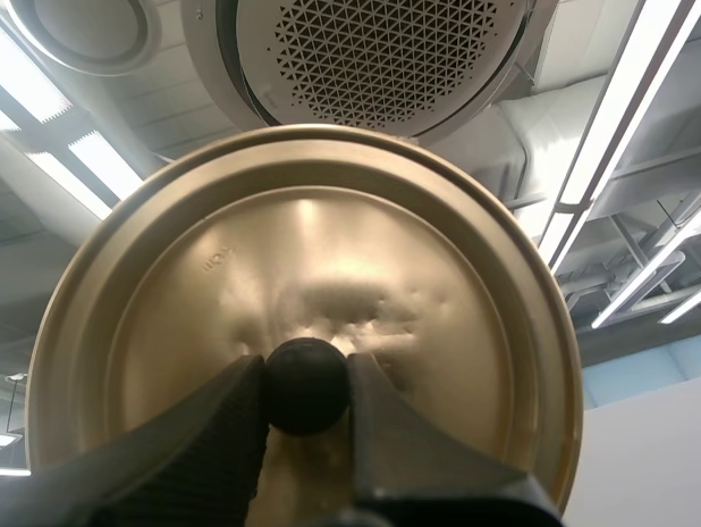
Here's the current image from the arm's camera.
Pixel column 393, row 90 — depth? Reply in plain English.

104.4 cm, roughly.

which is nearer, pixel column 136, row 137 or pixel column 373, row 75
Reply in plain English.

Pixel column 373, row 75 is in front.

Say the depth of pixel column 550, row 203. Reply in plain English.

Estimated at 181.7 cm.

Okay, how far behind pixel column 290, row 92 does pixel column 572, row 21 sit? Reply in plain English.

Close to 46.4 cm.

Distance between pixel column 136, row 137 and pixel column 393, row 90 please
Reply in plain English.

I get 120.8 cm.

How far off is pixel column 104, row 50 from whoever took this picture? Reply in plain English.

Roughly 96.0 cm from the viewpoint.

